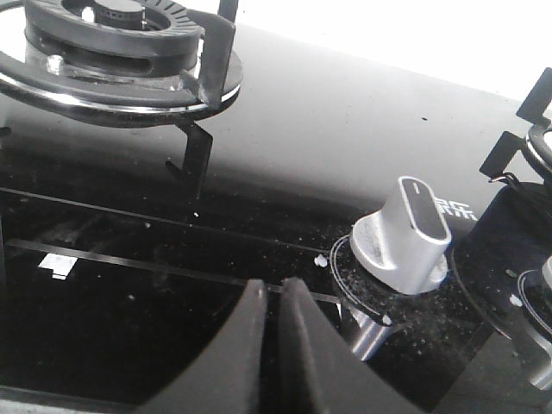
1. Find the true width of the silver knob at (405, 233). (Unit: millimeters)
38 mm
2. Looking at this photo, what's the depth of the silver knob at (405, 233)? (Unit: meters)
0.164 m
